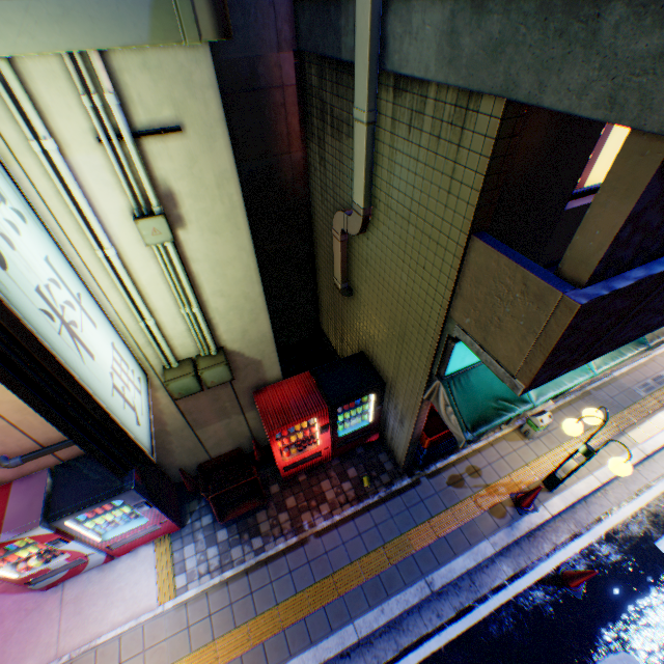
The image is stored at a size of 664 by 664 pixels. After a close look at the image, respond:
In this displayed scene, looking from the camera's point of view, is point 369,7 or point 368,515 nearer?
point 369,7

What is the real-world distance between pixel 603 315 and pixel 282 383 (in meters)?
4.74

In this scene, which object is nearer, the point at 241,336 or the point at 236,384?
the point at 241,336

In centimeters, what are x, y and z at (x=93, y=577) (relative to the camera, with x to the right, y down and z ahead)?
(-420, 432, 585)

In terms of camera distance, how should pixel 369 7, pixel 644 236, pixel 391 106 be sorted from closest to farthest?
1. pixel 644 236
2. pixel 369 7
3. pixel 391 106

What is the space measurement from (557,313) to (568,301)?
14 cm

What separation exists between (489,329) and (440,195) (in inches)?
57.1

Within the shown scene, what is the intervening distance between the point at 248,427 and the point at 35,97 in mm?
5677

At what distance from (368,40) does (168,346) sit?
4295mm

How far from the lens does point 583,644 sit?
521 centimetres

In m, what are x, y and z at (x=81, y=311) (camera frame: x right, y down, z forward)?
(-2.33, -0.19, 3.09)

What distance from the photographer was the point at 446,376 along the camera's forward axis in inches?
182

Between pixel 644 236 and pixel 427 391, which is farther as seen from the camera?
pixel 427 391

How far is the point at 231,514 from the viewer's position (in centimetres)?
635

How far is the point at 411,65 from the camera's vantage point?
3.12 m

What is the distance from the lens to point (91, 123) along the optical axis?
288 cm

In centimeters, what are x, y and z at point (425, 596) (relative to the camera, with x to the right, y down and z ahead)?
(156, 440, 553)

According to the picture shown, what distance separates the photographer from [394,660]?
5.15 m

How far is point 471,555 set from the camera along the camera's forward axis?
5.90m

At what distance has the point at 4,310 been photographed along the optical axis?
2.04 metres

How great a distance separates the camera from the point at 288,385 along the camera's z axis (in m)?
6.10

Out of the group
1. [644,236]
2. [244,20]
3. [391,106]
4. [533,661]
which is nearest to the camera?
[644,236]

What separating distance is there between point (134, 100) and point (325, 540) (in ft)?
22.6
